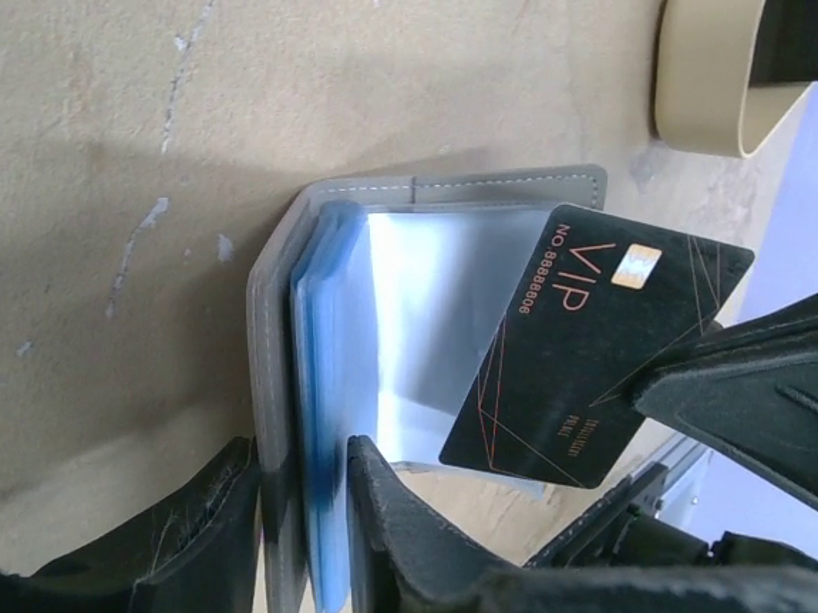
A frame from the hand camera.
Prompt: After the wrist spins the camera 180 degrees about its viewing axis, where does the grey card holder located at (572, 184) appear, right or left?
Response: left

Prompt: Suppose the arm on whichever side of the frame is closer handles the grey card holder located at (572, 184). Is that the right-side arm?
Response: yes

